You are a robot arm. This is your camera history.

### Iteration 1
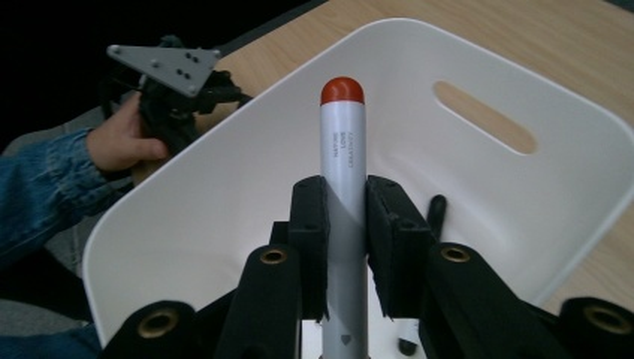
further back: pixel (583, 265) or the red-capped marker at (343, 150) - pixel (583, 265)
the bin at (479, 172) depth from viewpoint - 26.1 centimetres

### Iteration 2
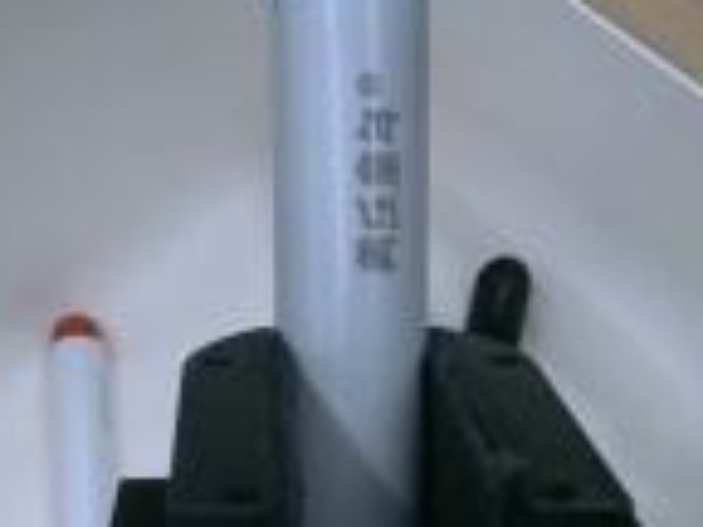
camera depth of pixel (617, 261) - 29.9 centimetres

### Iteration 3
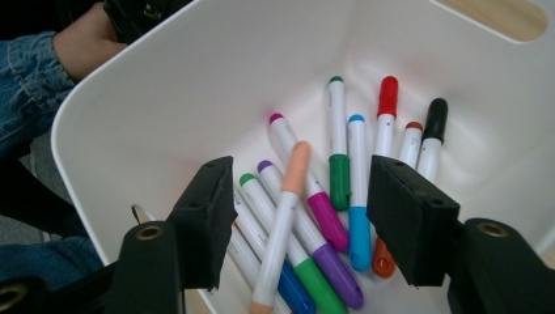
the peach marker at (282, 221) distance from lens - 22.0 centimetres
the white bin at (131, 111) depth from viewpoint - 17.2 centimetres

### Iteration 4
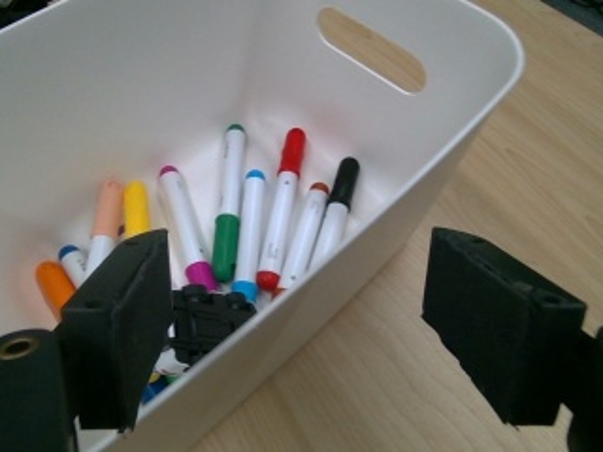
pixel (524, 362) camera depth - 7.3 centimetres
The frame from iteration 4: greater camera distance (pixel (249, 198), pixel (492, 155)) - pixel (492, 155)
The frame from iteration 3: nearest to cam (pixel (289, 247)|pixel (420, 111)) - pixel (289, 247)
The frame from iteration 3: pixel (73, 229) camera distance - 35.2 centimetres
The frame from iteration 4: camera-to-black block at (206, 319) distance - 22.1 centimetres
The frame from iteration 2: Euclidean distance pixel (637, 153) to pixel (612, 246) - 3.6 centimetres
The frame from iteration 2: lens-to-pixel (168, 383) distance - 30.2 centimetres
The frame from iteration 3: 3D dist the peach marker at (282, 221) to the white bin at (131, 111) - 13.0 centimetres
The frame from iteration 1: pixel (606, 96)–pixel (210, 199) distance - 39.0 centimetres
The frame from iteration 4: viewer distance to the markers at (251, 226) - 27.9 centimetres
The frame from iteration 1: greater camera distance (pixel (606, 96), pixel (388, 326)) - pixel (606, 96)
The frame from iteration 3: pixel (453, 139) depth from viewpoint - 24.9 centimetres
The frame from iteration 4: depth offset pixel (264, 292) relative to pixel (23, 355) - 20.6 centimetres
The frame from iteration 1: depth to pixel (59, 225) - 32.9 centimetres
